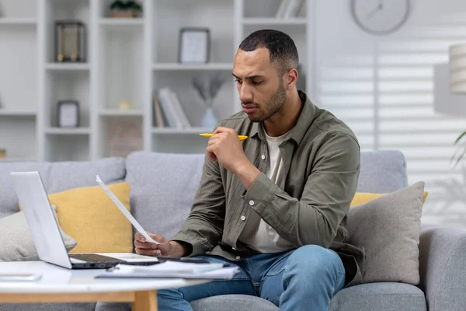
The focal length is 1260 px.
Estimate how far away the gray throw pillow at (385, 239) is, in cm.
407.5
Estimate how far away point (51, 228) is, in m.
2.761
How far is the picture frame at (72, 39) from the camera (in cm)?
788.9
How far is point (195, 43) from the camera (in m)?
7.795
